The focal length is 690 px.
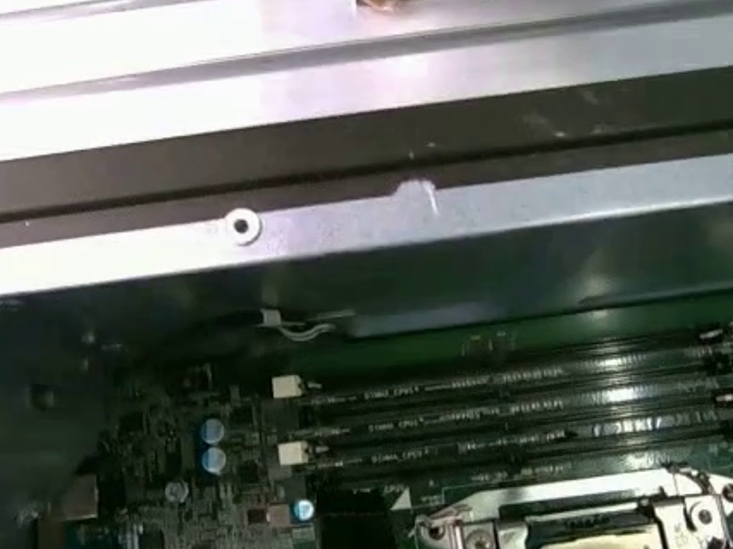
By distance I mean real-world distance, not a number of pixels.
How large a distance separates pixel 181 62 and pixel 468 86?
4.72 inches

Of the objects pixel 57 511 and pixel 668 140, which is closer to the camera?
pixel 668 140

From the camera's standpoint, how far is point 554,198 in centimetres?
9.0

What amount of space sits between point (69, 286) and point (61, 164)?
1.7 centimetres

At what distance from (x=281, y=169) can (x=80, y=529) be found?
0.175 metres

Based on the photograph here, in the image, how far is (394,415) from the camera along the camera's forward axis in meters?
0.227

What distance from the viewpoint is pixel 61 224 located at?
3.43 inches

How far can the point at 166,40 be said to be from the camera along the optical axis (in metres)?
0.282

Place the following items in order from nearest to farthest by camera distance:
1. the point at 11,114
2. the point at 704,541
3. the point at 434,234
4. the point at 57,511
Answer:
the point at 434,234 < the point at 57,511 < the point at 704,541 < the point at 11,114

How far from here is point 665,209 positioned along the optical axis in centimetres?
9.0

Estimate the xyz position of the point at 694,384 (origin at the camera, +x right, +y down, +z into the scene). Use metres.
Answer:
(0.106, 0.036, 0.231)

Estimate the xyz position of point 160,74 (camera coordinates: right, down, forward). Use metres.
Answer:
(-0.086, -0.084, 0.278)

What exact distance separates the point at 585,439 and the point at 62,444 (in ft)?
0.522

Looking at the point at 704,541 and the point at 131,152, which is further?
the point at 704,541

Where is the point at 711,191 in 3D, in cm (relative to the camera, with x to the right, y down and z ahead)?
(4.4, -1.1, 9.1)

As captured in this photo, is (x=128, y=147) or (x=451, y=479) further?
(x=451, y=479)

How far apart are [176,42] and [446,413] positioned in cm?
18.7

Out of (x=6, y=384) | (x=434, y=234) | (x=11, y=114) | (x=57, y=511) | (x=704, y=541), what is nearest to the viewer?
(x=434, y=234)

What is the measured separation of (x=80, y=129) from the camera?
272 millimetres

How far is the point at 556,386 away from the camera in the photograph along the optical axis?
23.1cm

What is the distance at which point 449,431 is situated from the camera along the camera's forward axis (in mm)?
227

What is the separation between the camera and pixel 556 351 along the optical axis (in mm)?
234

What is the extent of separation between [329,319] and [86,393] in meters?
0.073
